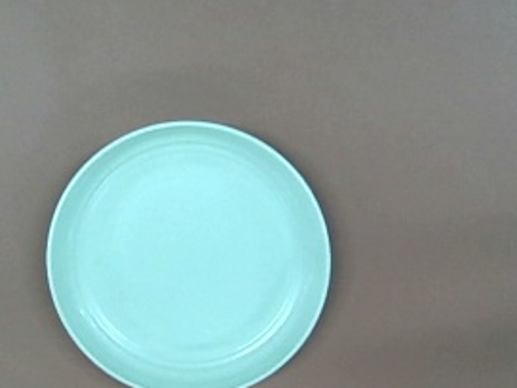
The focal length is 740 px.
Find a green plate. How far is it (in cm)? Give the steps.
Position in the image: (191, 261)
Opposite edges: (46, 260), (331, 260)
Apparent size = 331 - 46 = 285 px
Physical size ≈ 20.0 cm
Distance from the camera = focal length * physical size / apparent size = 740 * 20.0 / 285 = 51.9 cm
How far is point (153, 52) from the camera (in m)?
0.505
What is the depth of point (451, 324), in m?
0.557
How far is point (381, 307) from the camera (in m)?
0.553
